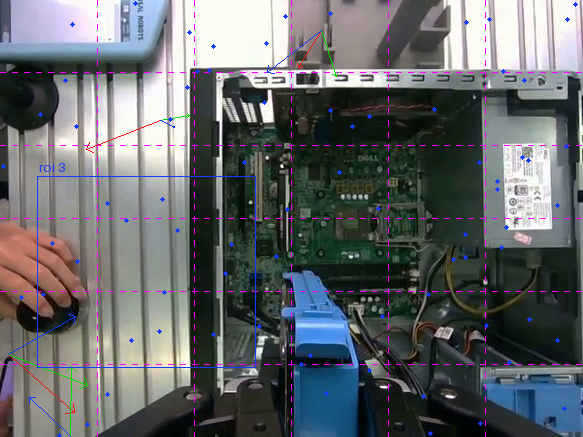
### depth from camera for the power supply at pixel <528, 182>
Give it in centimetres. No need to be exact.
32 cm.

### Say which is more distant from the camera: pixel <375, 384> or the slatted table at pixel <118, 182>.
The slatted table at pixel <118, 182>.

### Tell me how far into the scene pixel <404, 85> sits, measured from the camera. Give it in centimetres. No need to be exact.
31 cm.

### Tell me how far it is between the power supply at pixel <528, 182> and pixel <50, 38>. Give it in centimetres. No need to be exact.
57 cm.

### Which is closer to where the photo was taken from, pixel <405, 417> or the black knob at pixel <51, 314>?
Pixel <405, 417>.

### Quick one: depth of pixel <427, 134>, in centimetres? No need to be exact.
44 cm.

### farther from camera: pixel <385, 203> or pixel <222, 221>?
Pixel <385, 203>.

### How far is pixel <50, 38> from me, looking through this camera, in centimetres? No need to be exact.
45 cm.

